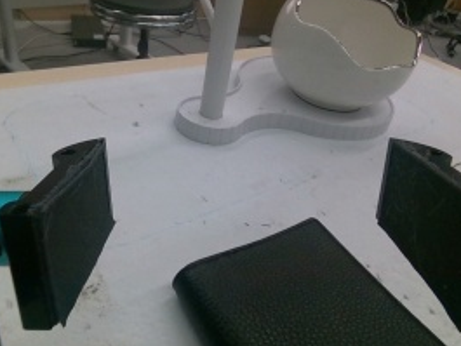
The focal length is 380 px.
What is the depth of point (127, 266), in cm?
20.1
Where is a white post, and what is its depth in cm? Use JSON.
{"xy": [213, 84], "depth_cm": 30.5}
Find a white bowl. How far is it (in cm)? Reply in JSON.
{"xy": [364, 49], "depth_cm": 38.0}
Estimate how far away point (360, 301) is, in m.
0.180
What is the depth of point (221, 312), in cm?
16.6
